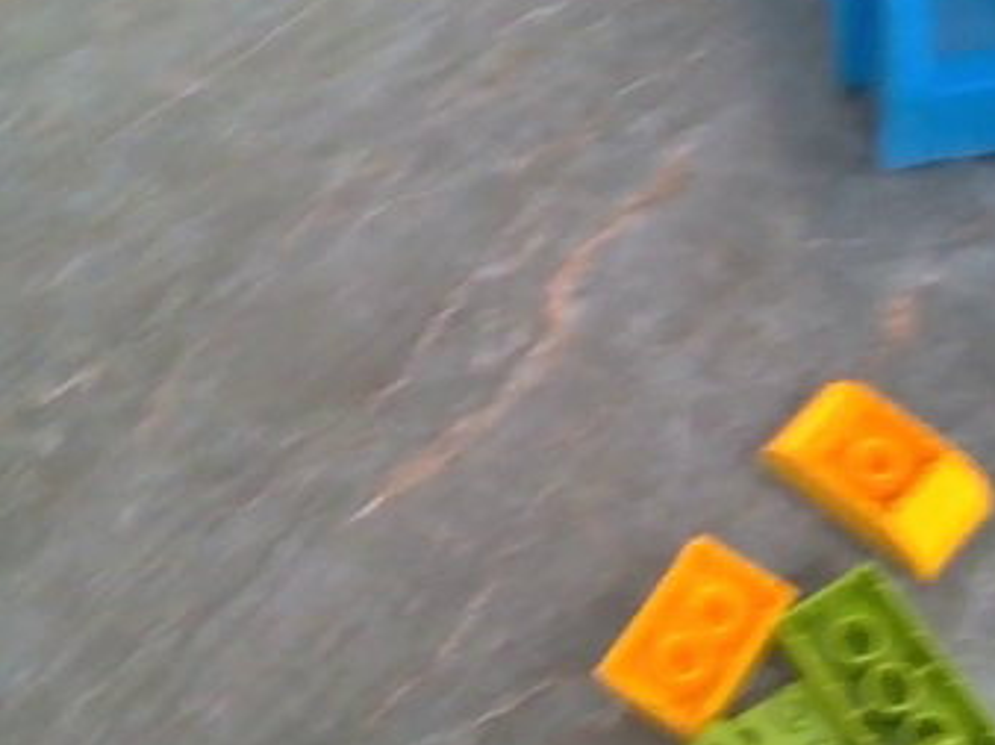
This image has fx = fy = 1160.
(1) Going left to right through the image, is the long green brick seen at (855, 643) the first of the long green brick seen at (855, 643) and the hollow orange brick seen at (693, 643) you would count?
Solution: no
(2) To tow the long green brick seen at (855, 643) farther from the hollow orange brick seen at (693, 643), which way should the robot drag it, left or right?
Solution: right
